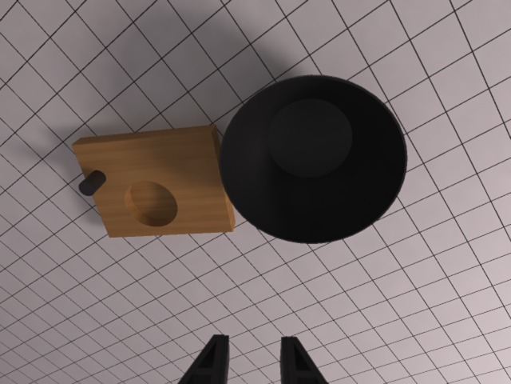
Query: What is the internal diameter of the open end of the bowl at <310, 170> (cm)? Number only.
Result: 9.6
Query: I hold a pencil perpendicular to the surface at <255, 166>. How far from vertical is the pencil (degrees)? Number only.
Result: 55
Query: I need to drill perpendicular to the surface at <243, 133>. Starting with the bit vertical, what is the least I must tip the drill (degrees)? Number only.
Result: 60
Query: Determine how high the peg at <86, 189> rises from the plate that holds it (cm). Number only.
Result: 1.7
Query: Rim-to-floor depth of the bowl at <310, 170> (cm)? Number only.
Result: 4.1
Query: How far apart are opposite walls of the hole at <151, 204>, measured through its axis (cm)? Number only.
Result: 3.9
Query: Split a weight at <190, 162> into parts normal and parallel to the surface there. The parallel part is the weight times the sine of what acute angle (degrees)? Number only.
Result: 0
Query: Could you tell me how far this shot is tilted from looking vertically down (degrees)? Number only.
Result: 31
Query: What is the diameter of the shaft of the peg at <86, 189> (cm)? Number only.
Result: 1.1
